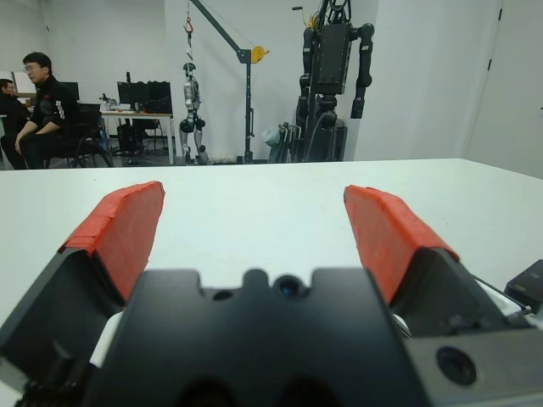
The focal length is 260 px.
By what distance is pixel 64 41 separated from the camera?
287.3 cm

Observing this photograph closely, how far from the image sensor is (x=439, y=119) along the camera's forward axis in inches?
104.31

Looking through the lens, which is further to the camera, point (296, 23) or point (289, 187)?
point (296, 23)

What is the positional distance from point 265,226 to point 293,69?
264.8 centimetres

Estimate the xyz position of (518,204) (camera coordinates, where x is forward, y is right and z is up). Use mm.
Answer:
(441, 468, 15)

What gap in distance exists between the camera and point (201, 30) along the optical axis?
7.465 ft

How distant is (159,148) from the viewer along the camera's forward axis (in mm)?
3259

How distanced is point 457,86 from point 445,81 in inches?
6.37

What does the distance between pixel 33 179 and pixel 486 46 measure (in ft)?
12.160

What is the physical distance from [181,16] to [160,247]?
104.34 inches

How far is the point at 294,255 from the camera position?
0.265 meters

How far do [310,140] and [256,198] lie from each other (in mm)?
1607

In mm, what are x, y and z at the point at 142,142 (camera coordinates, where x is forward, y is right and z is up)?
(3133, -1389, 867)

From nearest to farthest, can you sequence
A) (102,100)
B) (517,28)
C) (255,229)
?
(255,229) < (517,28) < (102,100)

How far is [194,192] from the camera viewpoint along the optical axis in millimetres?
471

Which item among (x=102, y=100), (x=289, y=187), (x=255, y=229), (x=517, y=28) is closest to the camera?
(x=255, y=229)

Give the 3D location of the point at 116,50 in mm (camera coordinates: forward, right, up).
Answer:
(2967, -1624, 1911)

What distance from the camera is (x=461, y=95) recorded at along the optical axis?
2577 millimetres

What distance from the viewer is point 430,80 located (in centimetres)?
248.1

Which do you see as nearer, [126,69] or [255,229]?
[255,229]

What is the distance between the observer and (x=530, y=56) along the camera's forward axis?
2.076 meters

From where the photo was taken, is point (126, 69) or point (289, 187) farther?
point (126, 69)

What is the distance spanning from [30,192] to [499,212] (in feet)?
2.611
